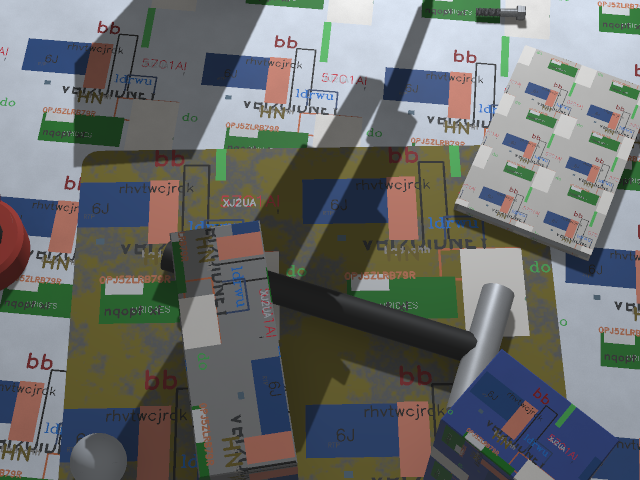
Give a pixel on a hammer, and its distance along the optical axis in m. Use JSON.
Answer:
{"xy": [400, 322], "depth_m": 0.986}

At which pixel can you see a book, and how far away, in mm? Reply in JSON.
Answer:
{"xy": [553, 153], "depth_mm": 1069}

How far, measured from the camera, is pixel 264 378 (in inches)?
29.87

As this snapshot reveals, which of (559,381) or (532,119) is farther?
(532,119)

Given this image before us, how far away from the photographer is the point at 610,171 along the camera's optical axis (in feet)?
3.48

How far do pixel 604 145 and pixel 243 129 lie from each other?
1.034ft

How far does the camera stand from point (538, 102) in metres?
1.09

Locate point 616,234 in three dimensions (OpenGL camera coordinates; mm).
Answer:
(251, 5, -1049)

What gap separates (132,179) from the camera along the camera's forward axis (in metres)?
1.07

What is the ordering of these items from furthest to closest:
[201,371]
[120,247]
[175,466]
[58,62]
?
[58,62]
[120,247]
[175,466]
[201,371]

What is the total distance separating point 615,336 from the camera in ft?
3.31

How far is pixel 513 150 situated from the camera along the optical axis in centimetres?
107.1

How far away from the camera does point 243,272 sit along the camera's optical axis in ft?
2.59

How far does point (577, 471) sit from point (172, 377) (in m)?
0.35

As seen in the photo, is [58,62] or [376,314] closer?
[376,314]

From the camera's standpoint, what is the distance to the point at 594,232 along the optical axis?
1.04m

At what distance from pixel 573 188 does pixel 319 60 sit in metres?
0.26

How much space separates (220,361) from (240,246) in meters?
0.08

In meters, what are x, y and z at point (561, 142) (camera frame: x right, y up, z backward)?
(0.209, 0.085, -1.074)
